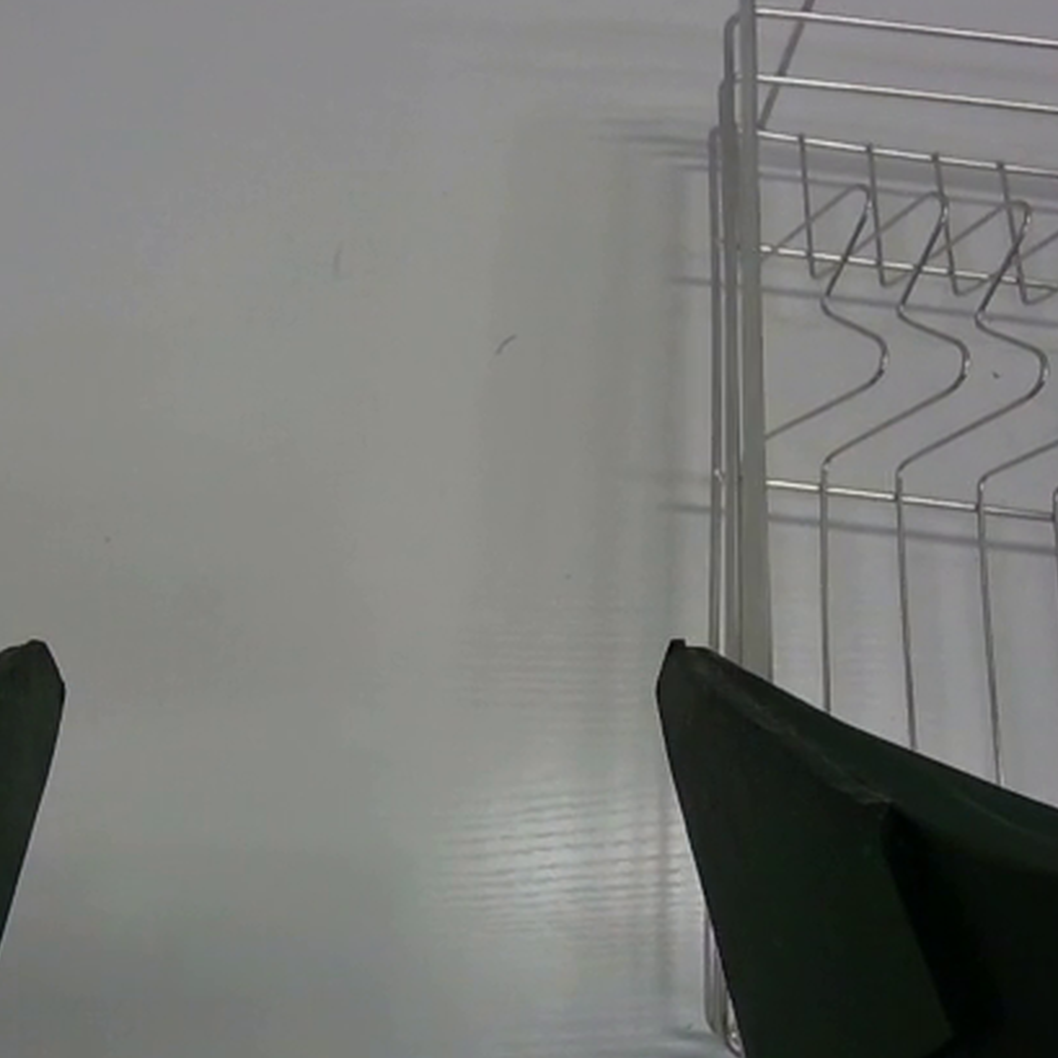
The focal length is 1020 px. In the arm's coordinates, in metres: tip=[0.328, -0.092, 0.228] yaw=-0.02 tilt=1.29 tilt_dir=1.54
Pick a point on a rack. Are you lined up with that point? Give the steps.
Rack: pixel (963, 208)
Going straight down, the gripper lands at: (346, 858)
Error right in the image ≈ 0.279 m
Error up in the image ≈ 0.285 m
Image right, in the arm's axes = (cos(yaw), sin(yaw)) = (cos(-0.02), sin(-0.02)) = (1.000, -0.020)
Image up, in the arm's axes = (-sin(yaw), cos(yaw)) = (0.020, 1.000)
Move = error right × image right + error up × image up = 0.279 × (1.000, -0.020) + 0.285 × (0.020, 1.000) = (0.285, 0.279) m
Target = tip + move = (0.328, -0.092) + (0.285, 0.279) = (0.613, 0.187) m
Distance to move = √(0.285² + 0.279²) = 0.399 m
Lined up (within 0.02 m)? 0.399 ≥ 0.02, so no
